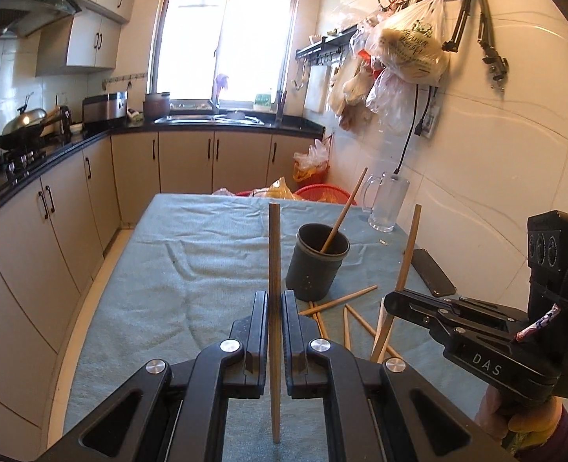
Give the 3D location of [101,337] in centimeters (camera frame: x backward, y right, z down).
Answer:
(-22.7, -24.0, 14.0)

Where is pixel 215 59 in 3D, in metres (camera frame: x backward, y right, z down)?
(-1.572, -0.549, -1.426)

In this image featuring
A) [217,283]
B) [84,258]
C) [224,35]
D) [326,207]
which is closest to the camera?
[217,283]

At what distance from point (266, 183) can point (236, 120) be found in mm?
475

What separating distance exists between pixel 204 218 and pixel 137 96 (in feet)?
5.79

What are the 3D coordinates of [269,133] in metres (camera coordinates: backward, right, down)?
(-1.437, -0.091, -0.612)

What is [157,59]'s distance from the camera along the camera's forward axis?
1.43 m

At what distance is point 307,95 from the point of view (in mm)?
1634

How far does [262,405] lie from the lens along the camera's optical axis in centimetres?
21.7

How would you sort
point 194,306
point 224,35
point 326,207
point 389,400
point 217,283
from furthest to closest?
point 224,35 > point 326,207 > point 217,283 > point 194,306 > point 389,400

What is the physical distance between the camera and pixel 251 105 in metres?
1.84

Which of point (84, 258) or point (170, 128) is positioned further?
point (170, 128)

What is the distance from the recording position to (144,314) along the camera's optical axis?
0.28 m

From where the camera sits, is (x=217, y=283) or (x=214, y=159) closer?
(x=217, y=283)

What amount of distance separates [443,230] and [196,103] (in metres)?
1.96

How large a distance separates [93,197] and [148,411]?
1.50 meters

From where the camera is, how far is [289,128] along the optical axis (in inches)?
58.56

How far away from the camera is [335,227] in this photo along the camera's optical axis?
370 millimetres

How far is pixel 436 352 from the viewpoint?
30.1 cm

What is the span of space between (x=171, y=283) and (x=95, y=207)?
1.23 m

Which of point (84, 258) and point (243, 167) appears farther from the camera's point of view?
point (243, 167)

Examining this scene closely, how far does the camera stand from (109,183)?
4.160 feet

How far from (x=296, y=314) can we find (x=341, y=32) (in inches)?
53.07
